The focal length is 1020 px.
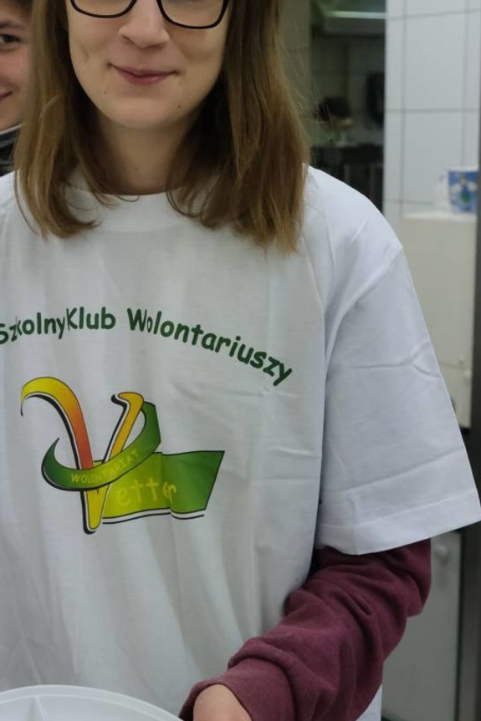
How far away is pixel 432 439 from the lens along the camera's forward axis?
2.91 ft

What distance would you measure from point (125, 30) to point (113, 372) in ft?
0.99

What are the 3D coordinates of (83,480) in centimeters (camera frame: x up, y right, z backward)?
(-11, -14, -93)

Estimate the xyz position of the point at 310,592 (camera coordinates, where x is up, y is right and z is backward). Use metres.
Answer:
(-0.20, 0.06, -0.89)

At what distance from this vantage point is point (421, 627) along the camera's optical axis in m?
2.44

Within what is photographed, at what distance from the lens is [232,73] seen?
2.84ft

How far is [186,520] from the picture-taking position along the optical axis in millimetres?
913

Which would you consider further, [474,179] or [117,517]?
[474,179]

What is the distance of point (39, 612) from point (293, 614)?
26cm

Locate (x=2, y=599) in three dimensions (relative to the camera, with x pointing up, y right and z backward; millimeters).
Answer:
(-236, -236, -1000)

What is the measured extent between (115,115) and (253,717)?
0.47 metres

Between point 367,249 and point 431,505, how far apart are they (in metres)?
0.22

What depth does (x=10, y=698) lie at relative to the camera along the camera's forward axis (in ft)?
2.67

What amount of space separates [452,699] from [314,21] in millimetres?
1965

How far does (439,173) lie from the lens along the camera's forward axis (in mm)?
2564

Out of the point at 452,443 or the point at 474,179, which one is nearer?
the point at 452,443

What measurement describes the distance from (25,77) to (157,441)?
53 cm

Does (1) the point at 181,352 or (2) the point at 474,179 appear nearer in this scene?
(1) the point at 181,352

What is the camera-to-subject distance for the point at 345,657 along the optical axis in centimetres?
83

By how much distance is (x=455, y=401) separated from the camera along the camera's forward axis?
223cm

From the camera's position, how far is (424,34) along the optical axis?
8.28 ft
